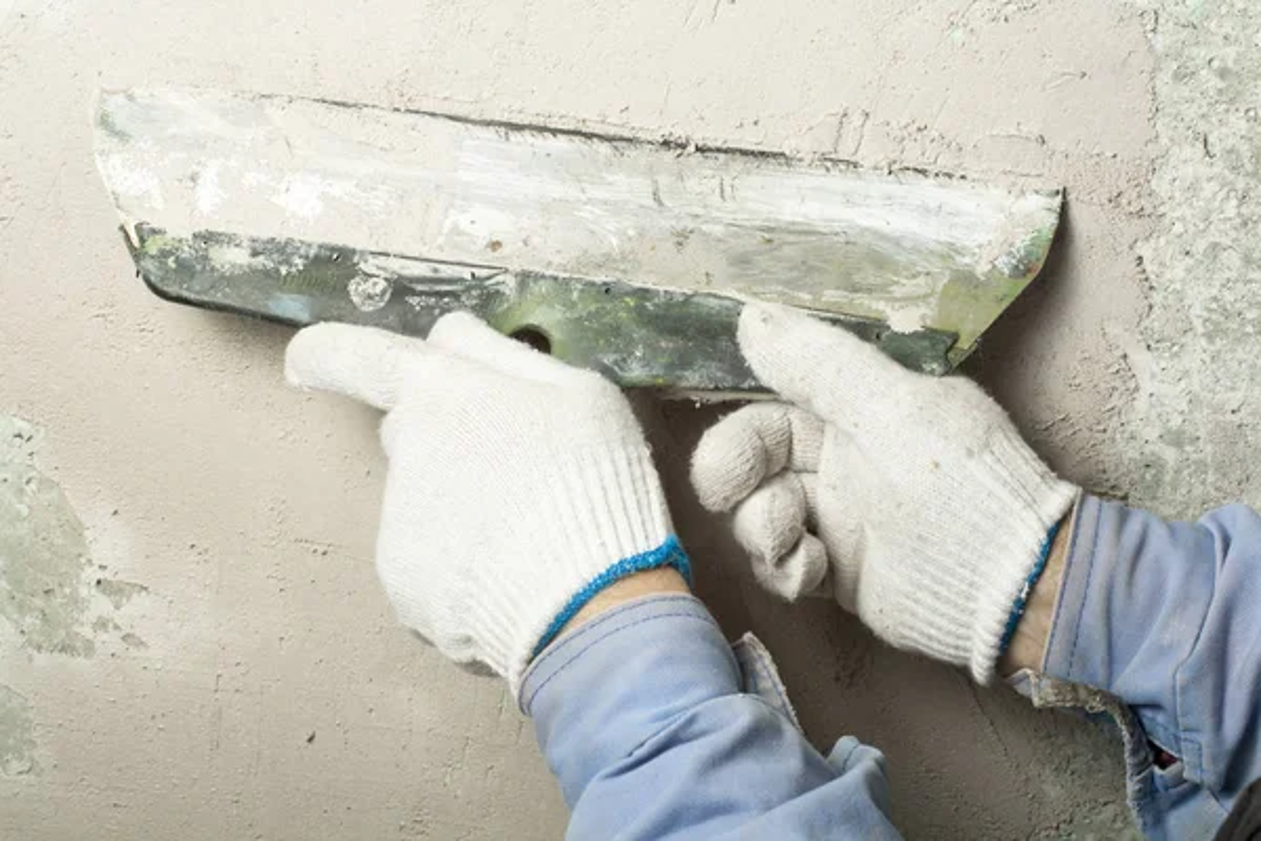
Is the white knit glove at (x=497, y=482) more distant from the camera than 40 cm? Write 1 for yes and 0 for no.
1
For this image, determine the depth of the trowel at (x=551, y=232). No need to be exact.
About 85 cm from the camera.
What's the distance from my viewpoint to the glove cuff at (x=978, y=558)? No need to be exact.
Maybe 80 cm.
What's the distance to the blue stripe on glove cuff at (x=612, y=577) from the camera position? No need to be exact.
It's about 77 cm away.
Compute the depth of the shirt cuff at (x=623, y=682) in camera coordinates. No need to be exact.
Close to 74 cm.
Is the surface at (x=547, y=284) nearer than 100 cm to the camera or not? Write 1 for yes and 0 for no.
1
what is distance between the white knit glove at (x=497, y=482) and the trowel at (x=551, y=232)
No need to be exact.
Close to 13 cm.
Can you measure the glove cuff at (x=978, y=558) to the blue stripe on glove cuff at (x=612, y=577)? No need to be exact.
I'd say 17 cm.
